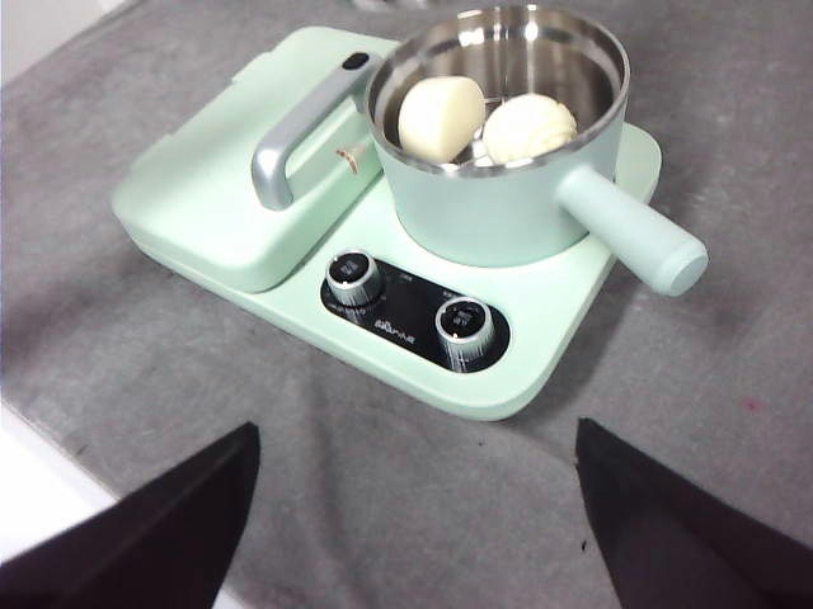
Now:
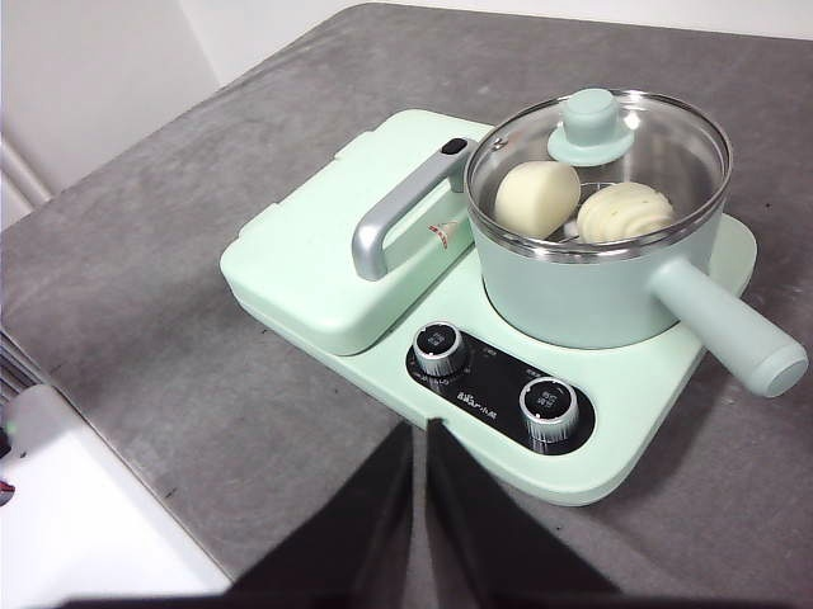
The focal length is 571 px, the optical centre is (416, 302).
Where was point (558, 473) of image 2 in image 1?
[477, 390]
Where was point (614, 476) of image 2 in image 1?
[531, 385]
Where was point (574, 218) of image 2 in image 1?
[480, 136]
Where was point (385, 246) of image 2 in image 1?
[289, 173]
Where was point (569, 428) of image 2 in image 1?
[485, 345]
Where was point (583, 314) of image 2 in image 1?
[495, 231]
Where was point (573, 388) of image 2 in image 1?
[487, 306]
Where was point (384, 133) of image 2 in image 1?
[282, 54]
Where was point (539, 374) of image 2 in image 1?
[454, 296]
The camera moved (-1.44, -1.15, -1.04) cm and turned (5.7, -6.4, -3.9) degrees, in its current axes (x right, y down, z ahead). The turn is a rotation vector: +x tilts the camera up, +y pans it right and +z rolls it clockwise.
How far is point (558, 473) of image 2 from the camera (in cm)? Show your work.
In image 1: (477, 390)
Lens distortion: small
Without the rotation = (477, 390) rotated by (-5.7, 6.4, 3.9) degrees = (536, 458)
Parallax in x = 536 - 558 = -22 px
Pixels from centre = 536 - 416 = 120 px
Depth = (focal length * move right - pixels from centre * move ahead) / parallax = (571 * (-1.44) - 120 * (-1.04)) / (-22) = (-822.24 - (-124.8)) / (-22) = -697.44 / (-22) = 31.7 cm
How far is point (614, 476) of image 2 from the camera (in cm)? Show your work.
In image 1: (531, 385)
Lens distortion: small
Without the rotation = (531, 385) rotated by (-5.7, 6.4, 3.9) degrees = (594, 458)
Parallax in x = 594 - 614 = -20 px
Pixels from centre = 594 - 416 = 178 px
Depth = (focal length * move right - pixels from centre * move ahead) / parallax = (571 * (-1.44) - 178 * (-1.04)) / (-20) = (-822.24 - (-185.12)) / (-20) = -637.12 / (-20) = 31.9 cm
